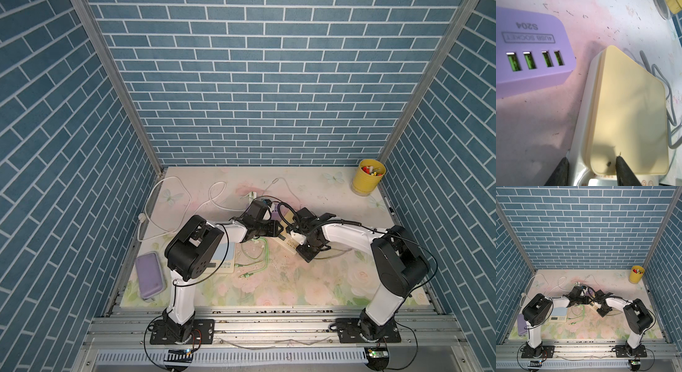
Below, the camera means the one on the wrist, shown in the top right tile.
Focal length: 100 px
Q: Checking: how far is the electronic scale located at (629,104) from my camera right now, in cm?
A: 12 cm, roughly.
Q: Which side of the fingers is the electronic scale located at (629,104) on, and how far over, in cm?
A: For the electronic scale located at (629,104): 4 cm to the right.
Q: Check whether the purple USB socket located at (519,36) sits less than 20 cm away from the jaw tips.
A: Yes.
